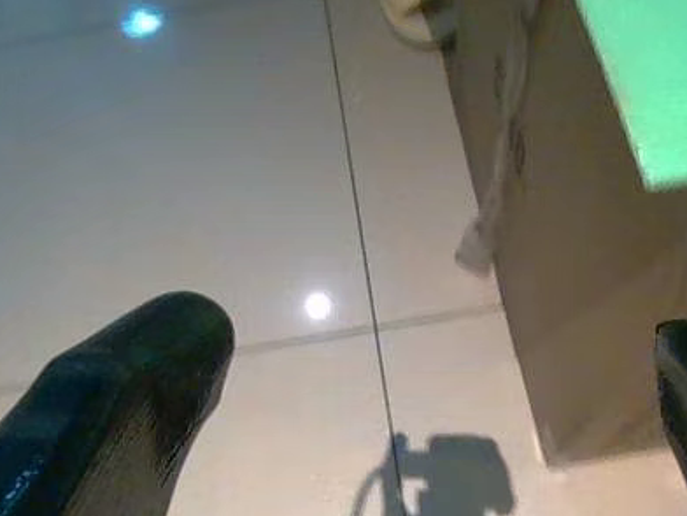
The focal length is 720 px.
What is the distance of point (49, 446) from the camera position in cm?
6.4

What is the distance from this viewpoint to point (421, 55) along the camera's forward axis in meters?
0.96

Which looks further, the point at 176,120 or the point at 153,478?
the point at 176,120

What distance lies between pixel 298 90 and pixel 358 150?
0.413 ft

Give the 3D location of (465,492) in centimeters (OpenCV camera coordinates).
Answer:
(12.7, 24.5, 73.5)

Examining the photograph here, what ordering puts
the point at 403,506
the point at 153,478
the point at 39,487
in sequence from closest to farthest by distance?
the point at 39,487, the point at 153,478, the point at 403,506

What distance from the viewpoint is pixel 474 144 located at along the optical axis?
2.709ft

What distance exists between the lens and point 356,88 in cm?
95.0

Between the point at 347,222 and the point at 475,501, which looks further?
the point at 347,222

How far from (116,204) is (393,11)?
1.454 feet

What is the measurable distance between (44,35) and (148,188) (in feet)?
1.06

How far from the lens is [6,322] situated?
2.866ft

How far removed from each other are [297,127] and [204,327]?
33.80 inches

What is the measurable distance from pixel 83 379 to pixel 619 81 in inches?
8.76

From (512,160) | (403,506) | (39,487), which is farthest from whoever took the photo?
(403,506)

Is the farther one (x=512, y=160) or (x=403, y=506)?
(x=403, y=506)

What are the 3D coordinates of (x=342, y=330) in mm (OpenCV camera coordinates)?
(-1, 84, 821)

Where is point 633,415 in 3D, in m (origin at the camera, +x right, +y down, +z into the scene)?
(0.212, 0.115, 0.512)

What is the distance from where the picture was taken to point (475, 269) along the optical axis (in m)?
0.83

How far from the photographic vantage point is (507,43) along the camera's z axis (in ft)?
1.86

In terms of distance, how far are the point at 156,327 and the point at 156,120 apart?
0.93 meters

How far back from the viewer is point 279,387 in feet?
2.63

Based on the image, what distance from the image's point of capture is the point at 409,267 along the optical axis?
0.84 metres
